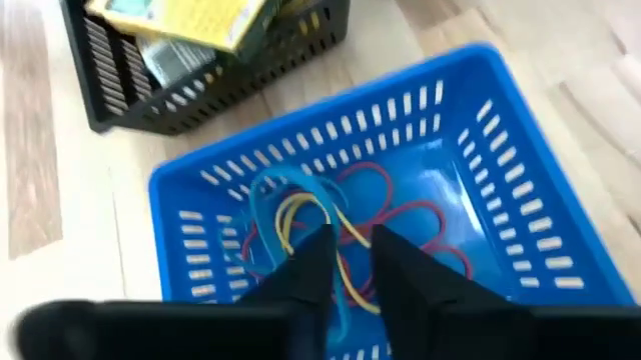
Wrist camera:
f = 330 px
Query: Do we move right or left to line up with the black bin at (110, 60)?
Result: Left.
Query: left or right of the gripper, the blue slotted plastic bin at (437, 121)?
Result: Right.
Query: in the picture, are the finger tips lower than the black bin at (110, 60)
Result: Yes.
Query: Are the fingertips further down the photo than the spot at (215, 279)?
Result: No.
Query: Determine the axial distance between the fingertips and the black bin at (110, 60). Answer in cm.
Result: 11.6 cm.
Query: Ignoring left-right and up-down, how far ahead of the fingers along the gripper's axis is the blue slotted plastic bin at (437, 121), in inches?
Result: 2.5 in.
